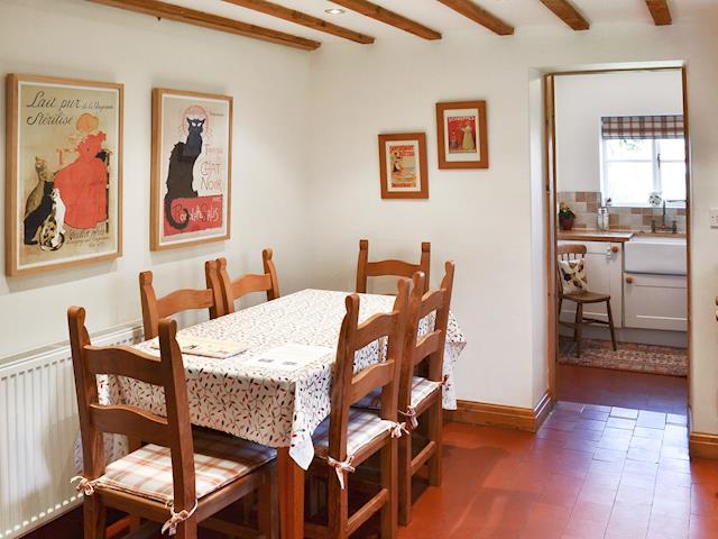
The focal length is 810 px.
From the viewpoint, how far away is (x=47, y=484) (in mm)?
3027

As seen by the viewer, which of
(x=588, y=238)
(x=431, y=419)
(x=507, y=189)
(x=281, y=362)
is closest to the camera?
(x=281, y=362)

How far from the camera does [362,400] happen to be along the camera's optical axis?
342 centimetres

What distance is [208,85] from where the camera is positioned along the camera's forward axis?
3.87 m

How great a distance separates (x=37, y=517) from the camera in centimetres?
299

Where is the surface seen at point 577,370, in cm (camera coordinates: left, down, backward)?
(-151, 69, -563)

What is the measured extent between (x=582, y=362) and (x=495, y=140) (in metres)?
2.19

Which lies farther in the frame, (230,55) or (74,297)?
(230,55)

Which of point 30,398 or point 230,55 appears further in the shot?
point 230,55

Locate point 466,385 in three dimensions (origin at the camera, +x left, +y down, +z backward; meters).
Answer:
(-0.60, 0.65, -4.54)

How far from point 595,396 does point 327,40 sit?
2.67m

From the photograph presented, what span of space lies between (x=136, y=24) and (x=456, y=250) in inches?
79.7

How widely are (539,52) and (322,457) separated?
2.44 metres

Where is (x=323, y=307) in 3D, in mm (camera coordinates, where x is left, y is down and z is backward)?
(164, 175, -3785)

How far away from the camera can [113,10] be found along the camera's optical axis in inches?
129

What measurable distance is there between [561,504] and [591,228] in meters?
3.66

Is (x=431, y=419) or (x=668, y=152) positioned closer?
(x=431, y=419)

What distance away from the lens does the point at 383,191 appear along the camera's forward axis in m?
4.60

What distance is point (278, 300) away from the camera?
397 centimetres

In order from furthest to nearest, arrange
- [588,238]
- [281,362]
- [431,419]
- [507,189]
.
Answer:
[588,238], [507,189], [431,419], [281,362]

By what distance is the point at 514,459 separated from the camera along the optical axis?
4004mm

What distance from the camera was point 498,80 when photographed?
4246 mm

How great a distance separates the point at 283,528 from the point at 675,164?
5.13 metres
